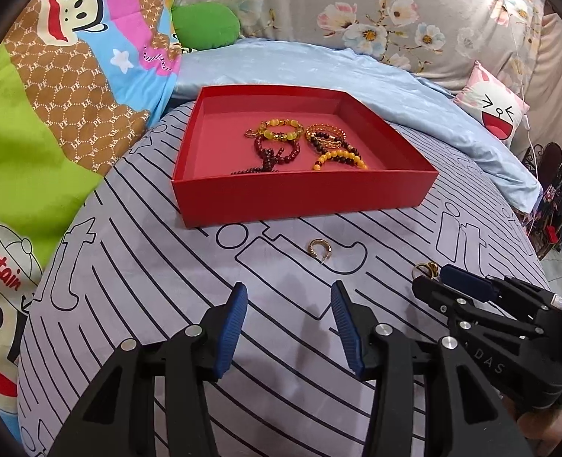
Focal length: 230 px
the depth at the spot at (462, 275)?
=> Looks like 14.2 centimeters.
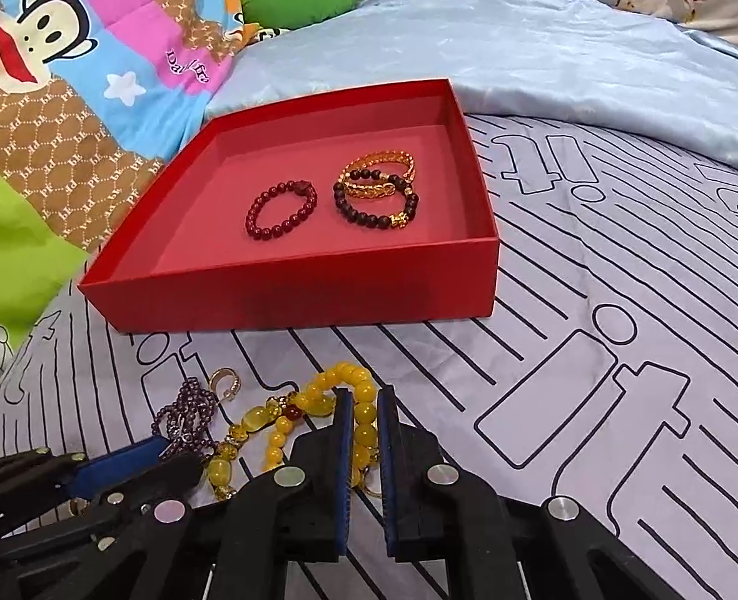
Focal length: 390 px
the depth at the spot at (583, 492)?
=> Looks like 12.2 centimeters.
